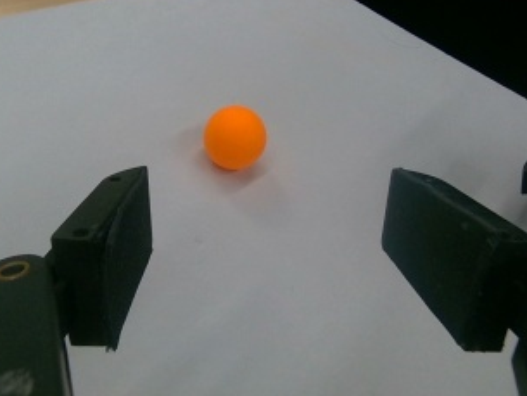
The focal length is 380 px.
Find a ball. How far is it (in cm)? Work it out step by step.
Pixel: (235, 137)
Endpoints: (234, 106), (234, 172)
Span in the image = 172 - 106 = 66 px
Physical span ≈ 4.1 cm
Distance = focal length × physical span / span in the image = 380 × 4.1 / 66 = 23.6 cm
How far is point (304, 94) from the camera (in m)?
0.323
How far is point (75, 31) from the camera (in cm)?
30.8
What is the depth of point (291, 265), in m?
0.214
